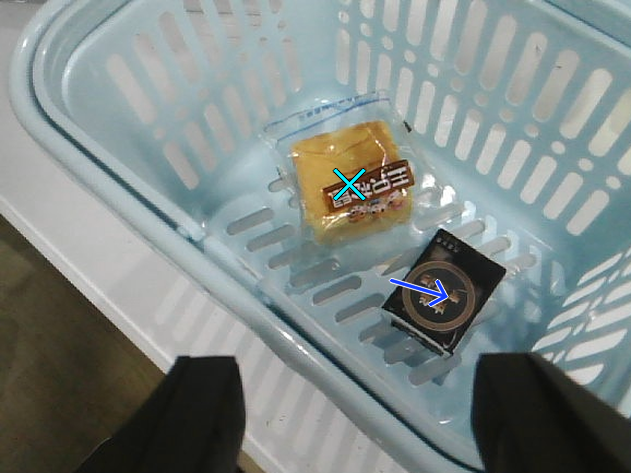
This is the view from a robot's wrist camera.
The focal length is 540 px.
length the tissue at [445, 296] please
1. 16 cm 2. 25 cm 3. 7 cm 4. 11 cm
3

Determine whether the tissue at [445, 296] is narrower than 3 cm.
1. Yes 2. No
2

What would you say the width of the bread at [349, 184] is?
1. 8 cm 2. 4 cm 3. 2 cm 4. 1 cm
1

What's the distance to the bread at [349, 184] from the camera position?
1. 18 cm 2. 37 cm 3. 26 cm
2

